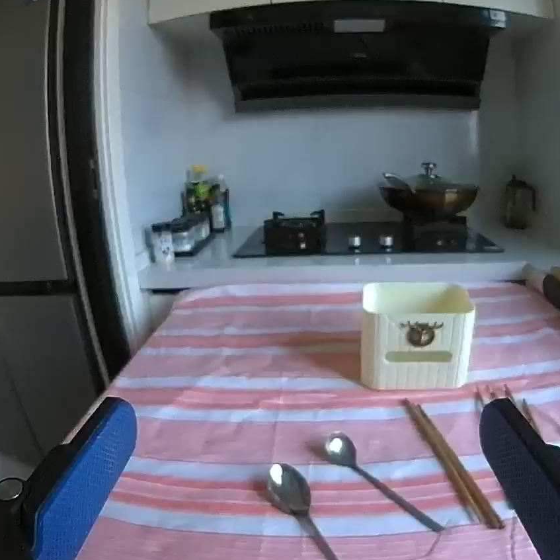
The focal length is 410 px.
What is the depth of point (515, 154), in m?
1.394
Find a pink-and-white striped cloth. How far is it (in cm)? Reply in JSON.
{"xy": [245, 377], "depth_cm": 63.1}
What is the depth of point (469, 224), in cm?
141.9
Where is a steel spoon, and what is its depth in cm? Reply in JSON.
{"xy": [285, 487], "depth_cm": 38.6}
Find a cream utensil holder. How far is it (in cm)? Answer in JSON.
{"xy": [418, 328], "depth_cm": 54.0}
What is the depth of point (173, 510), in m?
0.371
